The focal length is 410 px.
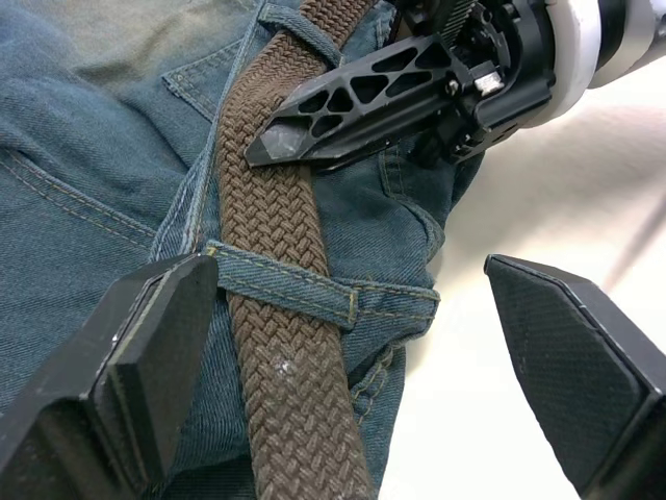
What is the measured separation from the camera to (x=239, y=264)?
4.70 inches

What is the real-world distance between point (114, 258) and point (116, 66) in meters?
0.095

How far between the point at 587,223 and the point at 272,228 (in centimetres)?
16.4

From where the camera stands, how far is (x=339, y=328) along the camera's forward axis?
0.413ft

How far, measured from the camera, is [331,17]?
17.2 cm

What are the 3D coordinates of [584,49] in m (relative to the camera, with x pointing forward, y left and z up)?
(0.120, -0.076, 0.060)

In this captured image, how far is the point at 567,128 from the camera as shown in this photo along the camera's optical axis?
229 mm

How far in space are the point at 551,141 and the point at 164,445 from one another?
0.779 feet

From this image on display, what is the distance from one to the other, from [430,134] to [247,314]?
88 millimetres

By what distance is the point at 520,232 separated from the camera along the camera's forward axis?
0.654ft

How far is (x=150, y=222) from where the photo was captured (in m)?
0.144

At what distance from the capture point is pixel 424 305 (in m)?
0.138

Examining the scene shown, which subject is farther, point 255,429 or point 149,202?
point 149,202

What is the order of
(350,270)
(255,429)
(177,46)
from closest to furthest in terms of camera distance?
(255,429) → (350,270) → (177,46)

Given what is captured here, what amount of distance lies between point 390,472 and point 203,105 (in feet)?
0.539

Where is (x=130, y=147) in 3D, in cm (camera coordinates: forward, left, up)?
(15.6, 7.8, 3.9)

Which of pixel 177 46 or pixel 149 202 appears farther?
pixel 177 46

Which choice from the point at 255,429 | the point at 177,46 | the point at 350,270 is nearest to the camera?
the point at 255,429

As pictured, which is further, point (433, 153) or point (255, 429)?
point (433, 153)

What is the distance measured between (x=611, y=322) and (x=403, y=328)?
0.077 meters

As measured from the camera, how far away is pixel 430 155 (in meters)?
0.157

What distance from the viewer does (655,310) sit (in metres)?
0.177

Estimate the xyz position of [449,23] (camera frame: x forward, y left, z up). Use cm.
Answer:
(12.4, -3.6, 7.0)
